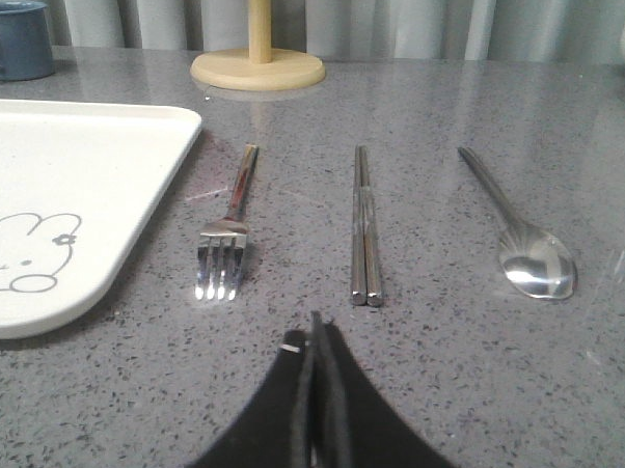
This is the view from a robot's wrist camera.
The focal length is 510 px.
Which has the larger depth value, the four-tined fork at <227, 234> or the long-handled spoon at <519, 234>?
Comparing how far the four-tined fork at <227, 234> and the long-handled spoon at <519, 234> are from the camera, the farther is the long-handled spoon.
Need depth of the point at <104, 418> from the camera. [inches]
The range from the camera to the point at <104, 418> is 7.0 inches.
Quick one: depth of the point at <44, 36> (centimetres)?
The point at <44, 36> has a depth from the camera of 53.2 centimetres.
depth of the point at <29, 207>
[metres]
Along the camera's viewing axis, the point at <29, 207> is 0.298 metres out.
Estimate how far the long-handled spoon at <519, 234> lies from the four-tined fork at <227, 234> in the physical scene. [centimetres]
Taking depth into account, the four-tined fork at <227, 234> and the long-handled spoon at <519, 234> are 16.4 centimetres apart.
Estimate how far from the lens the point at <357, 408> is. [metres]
Along the camera's viewing axis, the point at <357, 408> is 0.080 metres out.
